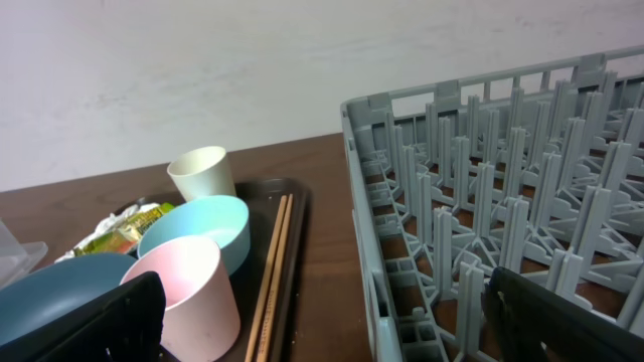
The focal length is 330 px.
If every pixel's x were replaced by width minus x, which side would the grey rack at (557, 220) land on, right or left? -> left
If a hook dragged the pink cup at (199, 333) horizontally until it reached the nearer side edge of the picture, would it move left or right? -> left
